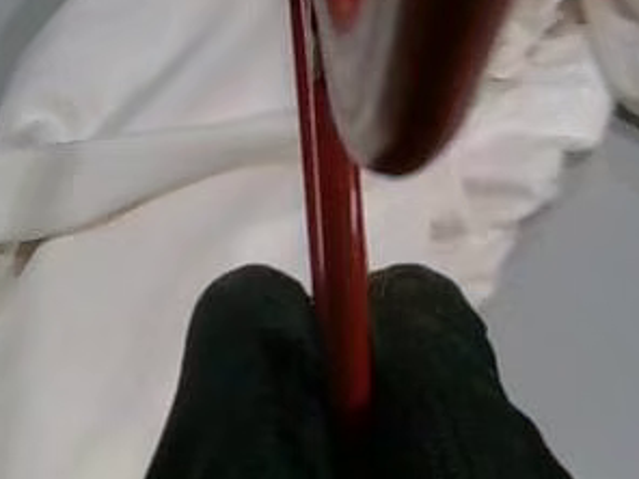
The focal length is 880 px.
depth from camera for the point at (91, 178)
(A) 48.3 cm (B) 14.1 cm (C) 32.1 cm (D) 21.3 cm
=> D
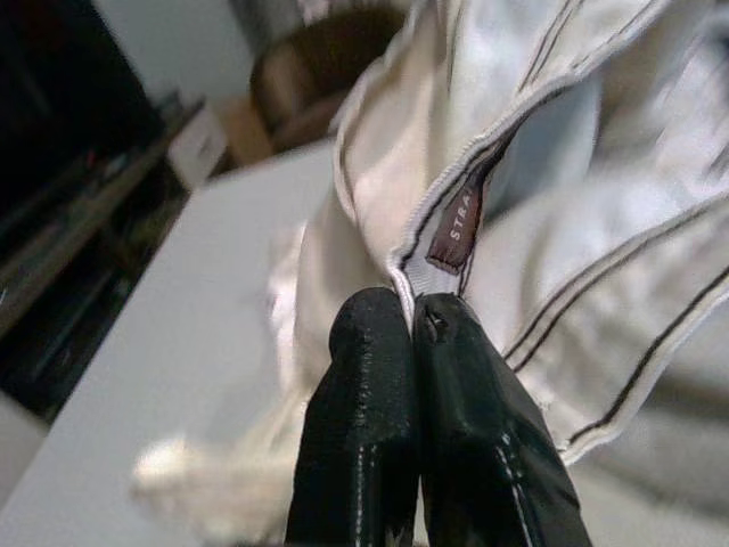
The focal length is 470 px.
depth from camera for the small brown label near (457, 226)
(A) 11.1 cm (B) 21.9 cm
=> A
